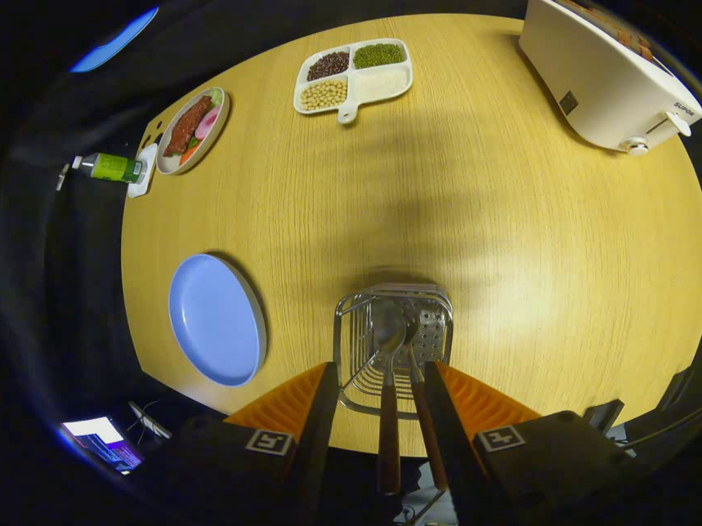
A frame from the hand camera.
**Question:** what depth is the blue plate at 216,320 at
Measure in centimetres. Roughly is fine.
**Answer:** About 34cm

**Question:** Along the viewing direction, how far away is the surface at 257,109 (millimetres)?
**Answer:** About 339mm

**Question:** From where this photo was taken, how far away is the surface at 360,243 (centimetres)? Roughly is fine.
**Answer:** About 26cm

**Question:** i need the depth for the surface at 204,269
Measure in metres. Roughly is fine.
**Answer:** About 0.35m

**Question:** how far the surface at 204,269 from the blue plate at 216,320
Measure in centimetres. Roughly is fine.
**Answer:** About 8cm

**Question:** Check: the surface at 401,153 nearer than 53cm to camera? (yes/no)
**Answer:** Yes

